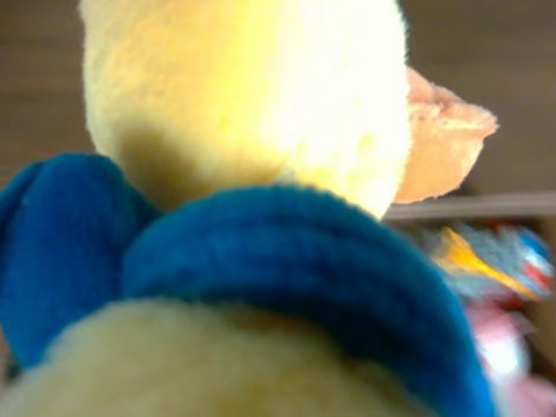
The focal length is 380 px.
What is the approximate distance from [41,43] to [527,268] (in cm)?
42.4

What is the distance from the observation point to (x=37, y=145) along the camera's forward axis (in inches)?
12.00

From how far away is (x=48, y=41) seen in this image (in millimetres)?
317

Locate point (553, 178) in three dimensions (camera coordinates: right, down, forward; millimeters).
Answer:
(247, -27, 354)

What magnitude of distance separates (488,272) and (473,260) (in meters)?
0.013

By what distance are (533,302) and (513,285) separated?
50 millimetres

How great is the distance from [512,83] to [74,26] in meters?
0.403

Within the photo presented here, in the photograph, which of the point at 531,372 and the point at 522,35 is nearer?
the point at 531,372

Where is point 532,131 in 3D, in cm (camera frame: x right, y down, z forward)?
(23.2, -7.0, 35.8)

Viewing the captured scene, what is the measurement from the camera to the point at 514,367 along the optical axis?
0.915 ft

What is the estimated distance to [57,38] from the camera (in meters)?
0.318

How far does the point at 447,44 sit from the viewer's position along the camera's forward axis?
0.360 meters

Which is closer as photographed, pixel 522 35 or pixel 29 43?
pixel 29 43

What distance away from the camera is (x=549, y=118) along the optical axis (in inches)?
14.23

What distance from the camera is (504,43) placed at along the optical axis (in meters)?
0.367

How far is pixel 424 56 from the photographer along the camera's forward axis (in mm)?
356

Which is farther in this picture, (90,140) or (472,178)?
(472,178)
